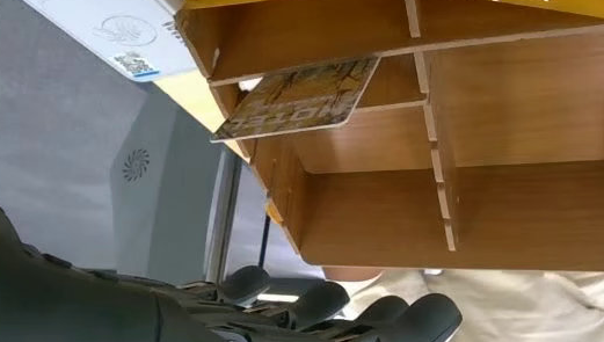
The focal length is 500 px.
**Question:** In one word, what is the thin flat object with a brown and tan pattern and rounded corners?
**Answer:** Card

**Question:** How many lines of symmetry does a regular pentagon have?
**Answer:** Five lines

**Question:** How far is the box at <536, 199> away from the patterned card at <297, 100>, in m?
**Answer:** 0.168

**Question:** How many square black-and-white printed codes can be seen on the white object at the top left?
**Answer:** One

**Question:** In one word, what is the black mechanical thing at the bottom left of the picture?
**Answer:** Gripper

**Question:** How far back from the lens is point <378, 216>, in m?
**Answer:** 0.312

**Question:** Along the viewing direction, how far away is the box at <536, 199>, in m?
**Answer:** 0.284

